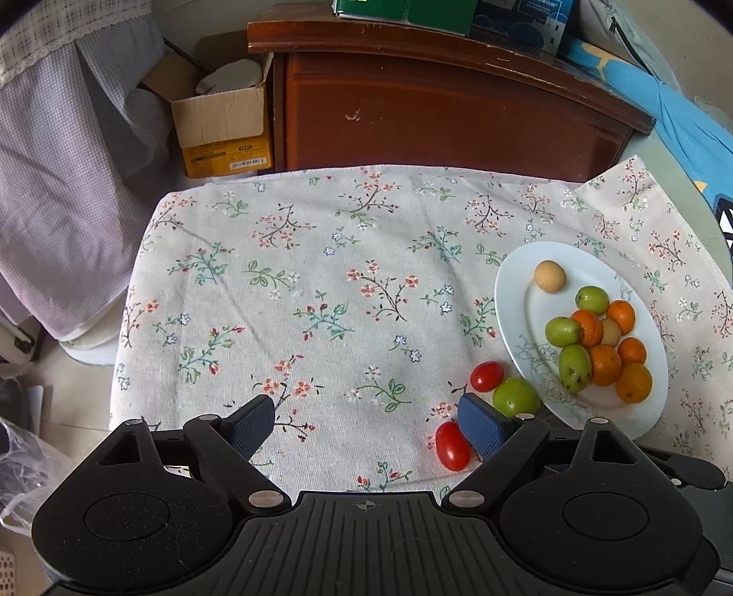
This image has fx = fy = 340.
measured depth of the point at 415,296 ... 263 millimetres
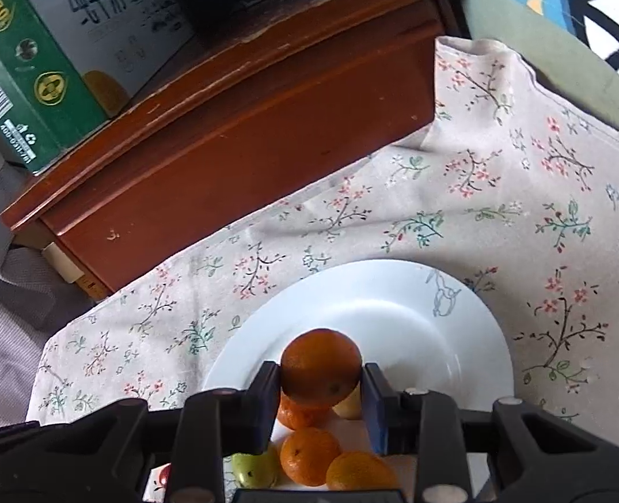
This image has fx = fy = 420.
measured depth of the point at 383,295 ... 284 millimetres
